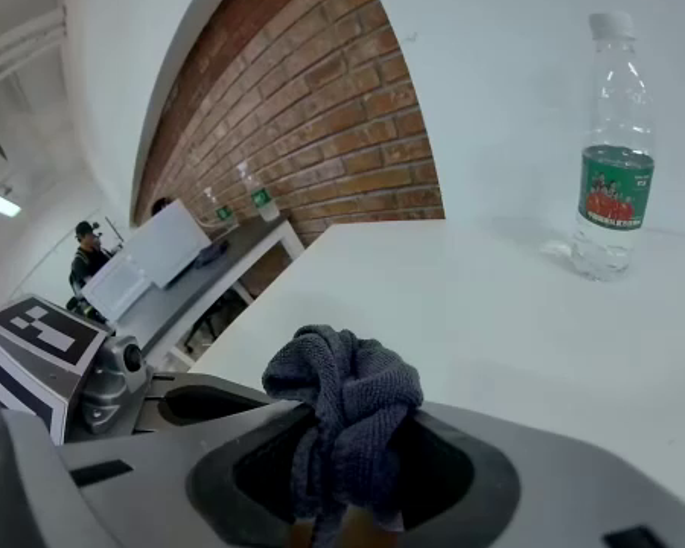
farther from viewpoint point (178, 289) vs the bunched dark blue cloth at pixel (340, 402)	Point (178, 289).
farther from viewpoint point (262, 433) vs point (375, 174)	Point (375, 174).
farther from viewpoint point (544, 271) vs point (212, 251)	Point (212, 251).
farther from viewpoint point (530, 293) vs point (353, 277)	Point (353, 277).
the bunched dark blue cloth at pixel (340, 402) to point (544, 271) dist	23.6cm.
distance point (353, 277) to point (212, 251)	65.5cm.
